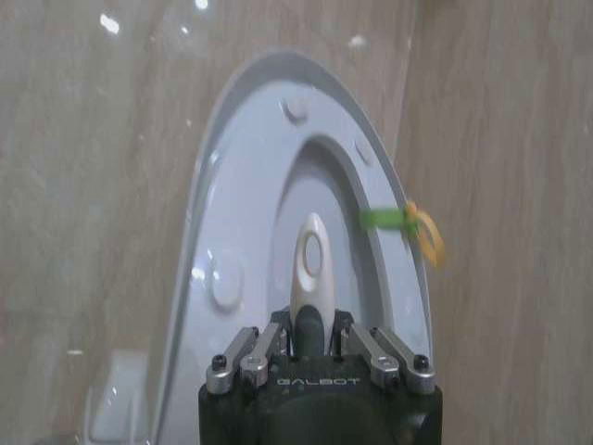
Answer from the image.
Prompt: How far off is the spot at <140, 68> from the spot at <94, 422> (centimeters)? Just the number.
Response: 39.9

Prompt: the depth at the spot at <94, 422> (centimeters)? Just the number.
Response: 38.8

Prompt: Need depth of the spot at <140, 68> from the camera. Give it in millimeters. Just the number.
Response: 493

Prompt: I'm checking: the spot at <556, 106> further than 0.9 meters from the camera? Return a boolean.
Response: false

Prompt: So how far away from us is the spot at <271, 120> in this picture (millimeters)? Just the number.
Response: 373

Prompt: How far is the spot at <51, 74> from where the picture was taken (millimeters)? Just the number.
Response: 423

